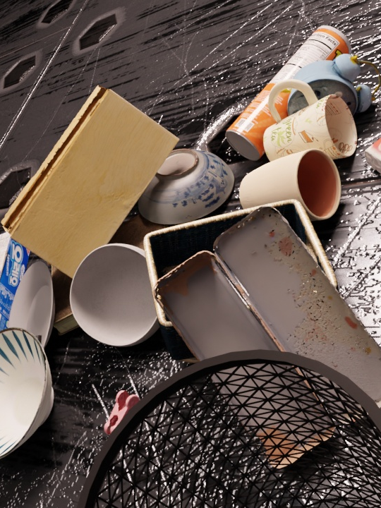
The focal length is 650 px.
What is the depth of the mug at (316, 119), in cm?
84.5
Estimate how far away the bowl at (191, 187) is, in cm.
94.7
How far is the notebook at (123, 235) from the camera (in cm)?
98.0
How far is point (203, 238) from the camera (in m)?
0.69
